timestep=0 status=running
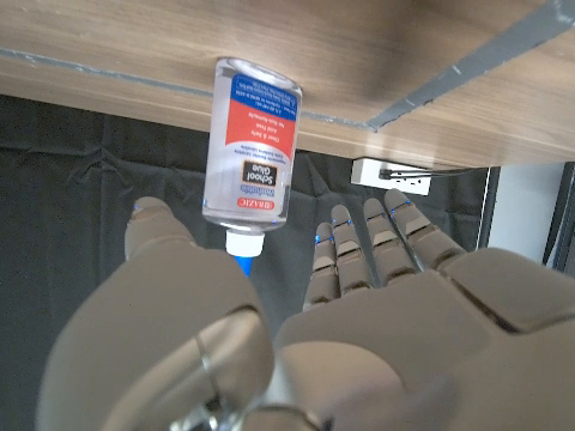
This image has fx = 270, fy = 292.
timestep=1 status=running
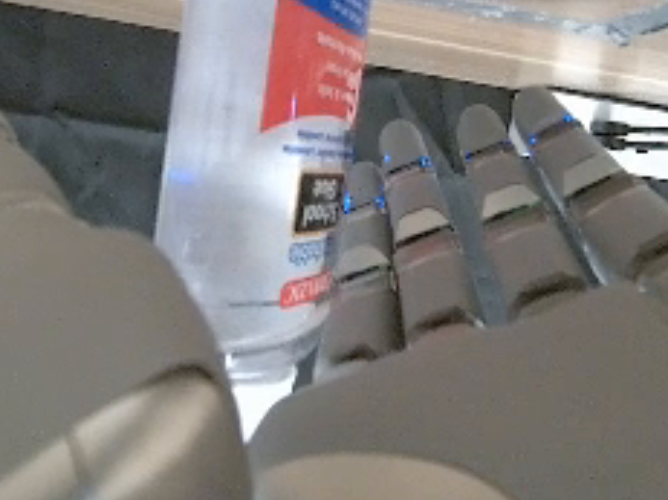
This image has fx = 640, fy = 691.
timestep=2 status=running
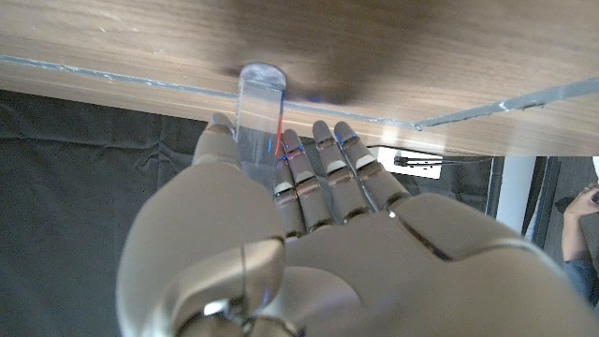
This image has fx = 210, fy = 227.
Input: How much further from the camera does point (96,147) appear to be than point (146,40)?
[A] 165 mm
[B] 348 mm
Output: B
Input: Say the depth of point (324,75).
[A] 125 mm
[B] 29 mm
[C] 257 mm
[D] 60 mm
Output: A
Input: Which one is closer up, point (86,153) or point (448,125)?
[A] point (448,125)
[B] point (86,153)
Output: A
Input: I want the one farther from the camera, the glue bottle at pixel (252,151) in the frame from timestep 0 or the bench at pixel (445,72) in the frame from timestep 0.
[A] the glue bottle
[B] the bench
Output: A
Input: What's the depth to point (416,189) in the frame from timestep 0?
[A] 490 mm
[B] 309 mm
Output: A
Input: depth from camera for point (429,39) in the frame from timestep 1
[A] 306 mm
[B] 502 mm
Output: A
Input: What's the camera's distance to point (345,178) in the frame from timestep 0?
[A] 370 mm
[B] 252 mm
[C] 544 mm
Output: C
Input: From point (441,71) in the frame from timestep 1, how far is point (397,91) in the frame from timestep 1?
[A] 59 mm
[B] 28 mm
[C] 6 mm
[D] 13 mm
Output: A
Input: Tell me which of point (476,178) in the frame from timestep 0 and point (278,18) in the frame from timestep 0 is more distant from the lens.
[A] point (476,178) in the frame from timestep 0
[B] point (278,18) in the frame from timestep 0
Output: A
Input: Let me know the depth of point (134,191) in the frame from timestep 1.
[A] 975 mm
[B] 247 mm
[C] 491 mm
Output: C
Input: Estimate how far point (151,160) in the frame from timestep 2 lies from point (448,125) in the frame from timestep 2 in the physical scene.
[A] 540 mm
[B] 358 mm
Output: A
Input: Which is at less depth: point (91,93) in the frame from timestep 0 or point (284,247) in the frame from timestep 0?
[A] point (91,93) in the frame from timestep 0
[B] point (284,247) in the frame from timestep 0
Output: A
